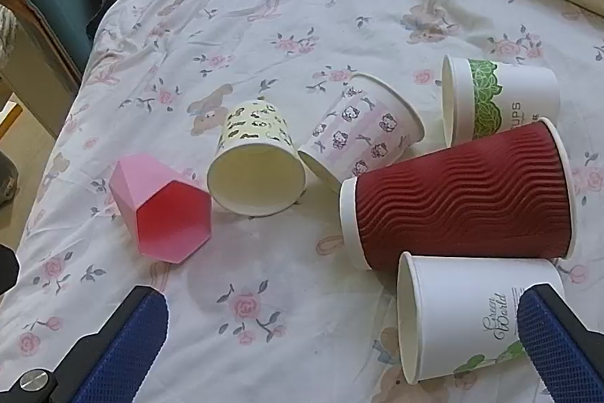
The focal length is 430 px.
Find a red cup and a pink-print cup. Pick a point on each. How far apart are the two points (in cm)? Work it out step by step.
Red cup: at (496, 196), depth ≈ 21.4 cm
Pink-print cup: at (372, 124), depth ≈ 28.5 cm
Offset across the image ≈ 7.5 cm
Depth offset = 28.5 − 21.4 = 7.1 cm
Distance = √(offset across the image² + depth offset²) = √(7.5² + 7.1²) = 10.3 cm
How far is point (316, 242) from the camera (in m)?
0.30
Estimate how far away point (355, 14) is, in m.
0.47
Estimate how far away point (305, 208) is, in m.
0.32
